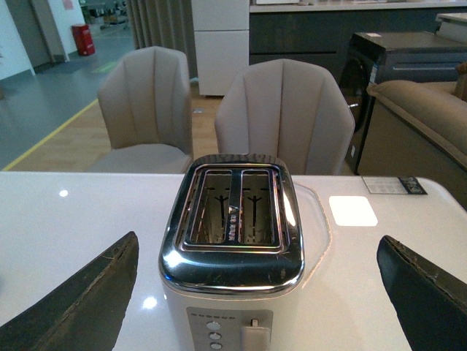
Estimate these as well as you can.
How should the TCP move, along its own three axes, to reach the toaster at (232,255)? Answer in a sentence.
The gripper should go 0.4 in left, 5.6 in down and 5.4 in forward.
